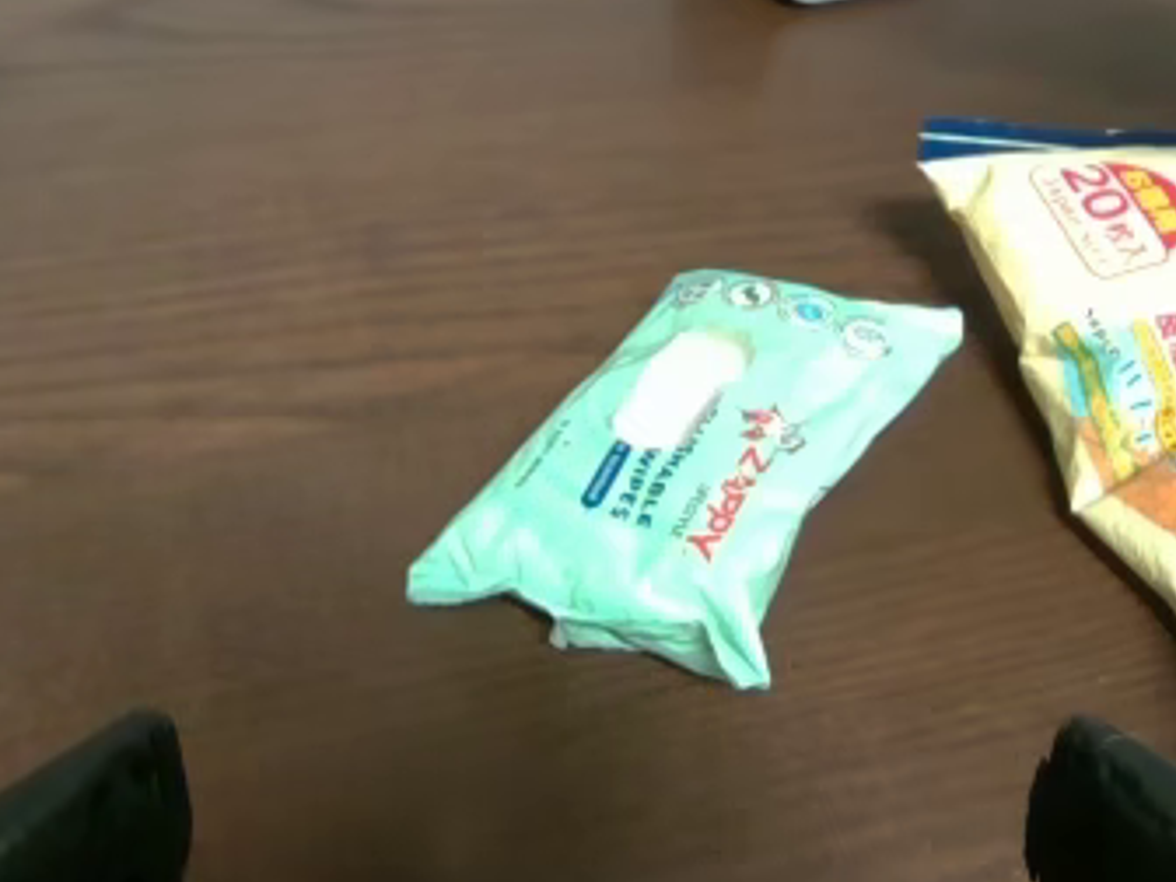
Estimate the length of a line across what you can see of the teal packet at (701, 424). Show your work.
Real size ≈ 10.2 cm
Opposite edges: (578, 646), (780, 285)
Size in pixels = sqrt((780 - 578)^2 + (646 - 285)^2) = 414 px
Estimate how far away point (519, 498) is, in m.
0.26
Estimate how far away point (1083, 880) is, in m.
0.09
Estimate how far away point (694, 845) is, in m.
0.22
